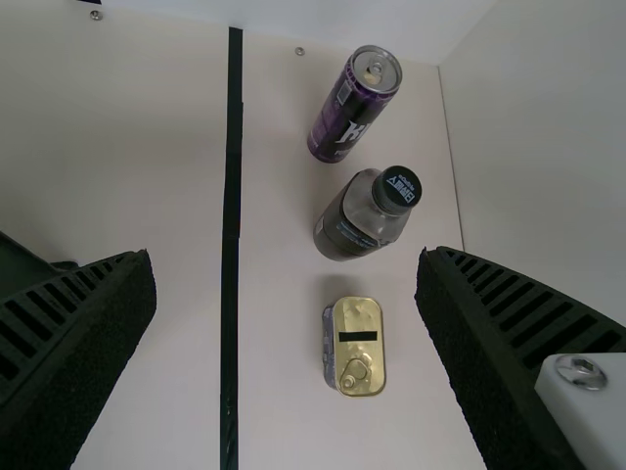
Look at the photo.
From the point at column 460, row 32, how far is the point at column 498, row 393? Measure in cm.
Around 59.3 cm.
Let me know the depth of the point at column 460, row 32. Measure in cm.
Around 53.8 cm.
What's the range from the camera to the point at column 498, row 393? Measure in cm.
Around 6.5 cm.
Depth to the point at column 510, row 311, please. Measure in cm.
Around 7.7 cm.
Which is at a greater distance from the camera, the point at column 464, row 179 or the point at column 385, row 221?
The point at column 464, row 179.
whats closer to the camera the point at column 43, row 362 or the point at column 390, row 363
The point at column 43, row 362.
